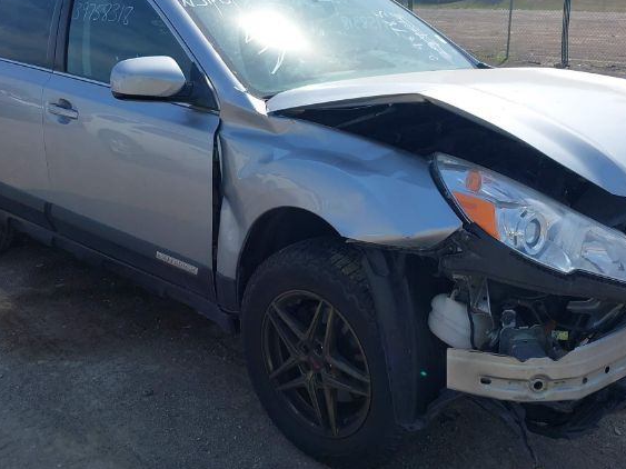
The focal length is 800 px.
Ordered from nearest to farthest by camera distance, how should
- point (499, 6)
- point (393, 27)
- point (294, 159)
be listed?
point (294, 159), point (393, 27), point (499, 6)

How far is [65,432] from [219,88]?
63.3 inches

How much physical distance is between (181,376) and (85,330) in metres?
0.82

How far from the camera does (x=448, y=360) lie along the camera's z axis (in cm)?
254

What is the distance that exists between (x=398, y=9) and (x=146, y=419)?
8.63ft

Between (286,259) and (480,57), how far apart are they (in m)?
16.0

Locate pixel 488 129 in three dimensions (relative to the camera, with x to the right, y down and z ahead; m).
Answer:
(0.62, -0.37, 2.79)

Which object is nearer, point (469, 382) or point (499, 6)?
point (469, 382)

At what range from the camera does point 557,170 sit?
285 cm

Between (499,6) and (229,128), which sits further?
(499,6)

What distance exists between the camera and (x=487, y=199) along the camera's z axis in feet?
8.16

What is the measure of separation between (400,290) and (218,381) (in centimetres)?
147

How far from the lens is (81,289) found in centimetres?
502

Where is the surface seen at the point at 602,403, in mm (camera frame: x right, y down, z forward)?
(1008, 590, 2780)

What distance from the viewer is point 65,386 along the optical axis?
3.86 m

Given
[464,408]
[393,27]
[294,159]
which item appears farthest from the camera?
[393,27]

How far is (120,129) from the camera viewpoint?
3713 millimetres

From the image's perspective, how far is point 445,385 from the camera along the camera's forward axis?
277 centimetres

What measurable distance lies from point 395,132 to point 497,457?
139 cm

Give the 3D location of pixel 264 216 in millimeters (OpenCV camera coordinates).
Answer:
(-190, -73, 3120)

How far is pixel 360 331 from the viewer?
275 cm

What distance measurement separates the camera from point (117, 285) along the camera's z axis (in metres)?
5.06
